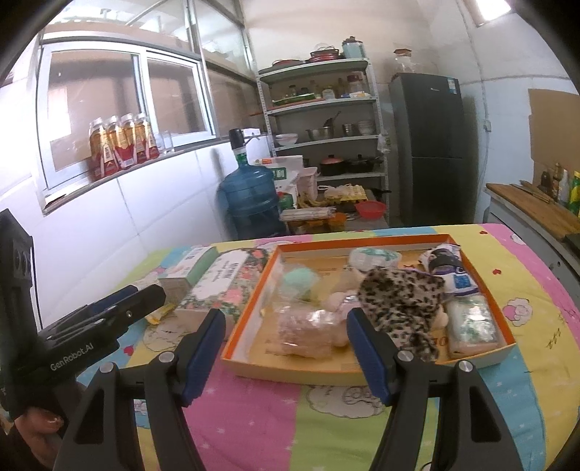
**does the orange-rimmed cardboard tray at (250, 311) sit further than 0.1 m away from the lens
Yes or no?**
Yes

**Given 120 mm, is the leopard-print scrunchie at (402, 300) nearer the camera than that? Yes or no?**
No

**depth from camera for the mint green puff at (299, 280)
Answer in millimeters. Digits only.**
265

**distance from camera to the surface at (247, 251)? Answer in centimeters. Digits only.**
33

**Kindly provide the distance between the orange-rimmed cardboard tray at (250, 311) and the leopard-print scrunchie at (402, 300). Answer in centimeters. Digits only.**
17

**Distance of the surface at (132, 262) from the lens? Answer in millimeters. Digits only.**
538

